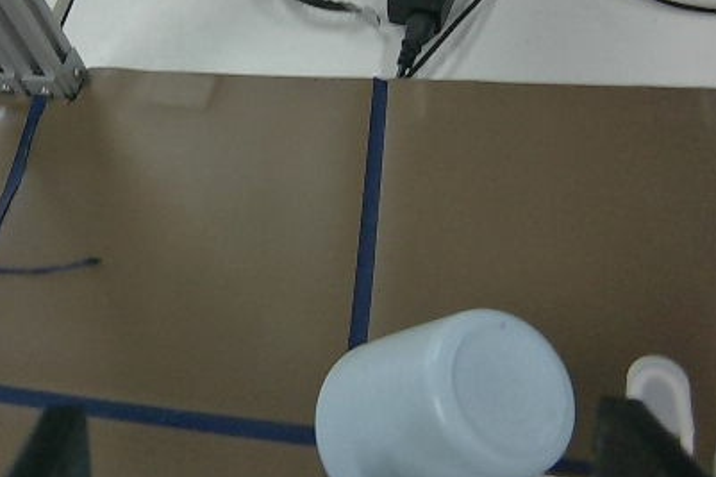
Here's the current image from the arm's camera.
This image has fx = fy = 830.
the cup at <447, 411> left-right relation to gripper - Right.
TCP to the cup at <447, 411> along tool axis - 0.110 m.
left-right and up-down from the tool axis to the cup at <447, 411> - Right 0.045 m, down 0.051 m.
